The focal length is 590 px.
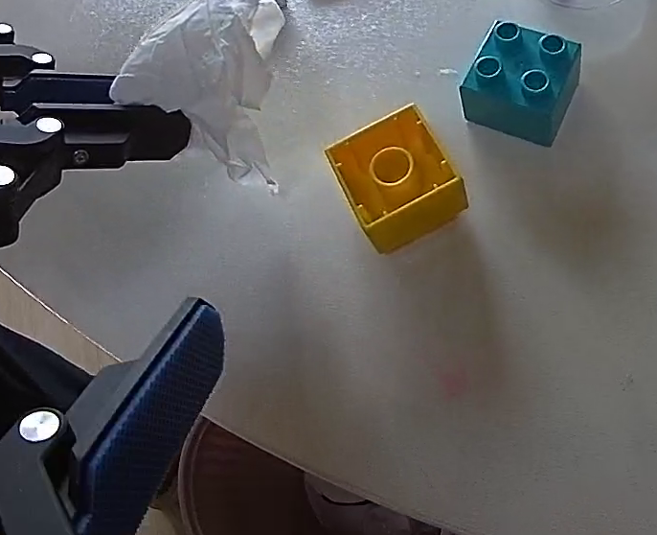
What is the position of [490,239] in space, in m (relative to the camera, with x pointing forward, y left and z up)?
(0.175, -0.049, 0.008)

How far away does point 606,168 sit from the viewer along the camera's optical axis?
170 mm

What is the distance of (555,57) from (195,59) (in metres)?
0.110

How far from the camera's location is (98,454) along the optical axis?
0.263ft

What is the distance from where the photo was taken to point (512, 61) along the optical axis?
171 mm

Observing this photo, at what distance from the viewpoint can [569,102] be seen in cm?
17.9

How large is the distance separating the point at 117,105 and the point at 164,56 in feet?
0.071

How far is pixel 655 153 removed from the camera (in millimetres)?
166

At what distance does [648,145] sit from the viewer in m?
0.167

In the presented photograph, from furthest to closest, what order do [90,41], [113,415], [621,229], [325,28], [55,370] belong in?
[55,370]
[90,41]
[325,28]
[621,229]
[113,415]

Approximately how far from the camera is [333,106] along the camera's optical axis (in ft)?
0.689

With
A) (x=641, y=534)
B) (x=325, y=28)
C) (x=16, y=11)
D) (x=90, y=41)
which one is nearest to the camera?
(x=641, y=534)

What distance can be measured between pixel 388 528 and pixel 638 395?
474 mm

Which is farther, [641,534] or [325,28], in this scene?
[325,28]

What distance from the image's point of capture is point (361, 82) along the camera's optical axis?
21.0 centimetres

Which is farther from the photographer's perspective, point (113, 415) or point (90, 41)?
point (90, 41)

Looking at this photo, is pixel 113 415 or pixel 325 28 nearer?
pixel 113 415

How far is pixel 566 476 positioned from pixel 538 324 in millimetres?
45

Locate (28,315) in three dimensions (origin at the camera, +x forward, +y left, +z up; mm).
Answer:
(835, 469, -96)

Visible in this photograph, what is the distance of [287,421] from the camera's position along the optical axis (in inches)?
6.97

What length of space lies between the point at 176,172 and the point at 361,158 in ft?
0.279

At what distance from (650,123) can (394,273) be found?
9.8 centimetres

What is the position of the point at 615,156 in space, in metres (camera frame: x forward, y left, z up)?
(0.170, -0.091, 0.034)
